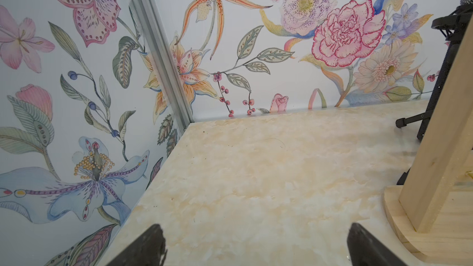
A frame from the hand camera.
Q1. What forward advance puts the fingertips level with the pale wooden jewelry display stand seen at (453, 226)?
[A] 76 millimetres [B] 140 millimetres
A1. A

Q2. Where is the black microphone tripod seen at (453, 24) relative to my fingertips, in my own frame?
[A] right: 270 millimetres, down: 90 millimetres, forward: 228 millimetres [B] left: 270 millimetres, down: 90 millimetres, forward: 228 millimetres [C] left: 270 millimetres, up: 90 millimetres, forward: 228 millimetres [D] right: 270 millimetres, up: 90 millimetres, forward: 228 millimetres
A2. D

Q3. For the next grasp on the pale wooden jewelry display stand seen at (453, 226), shift left or shift right?
[A] left [B] right
A3. B

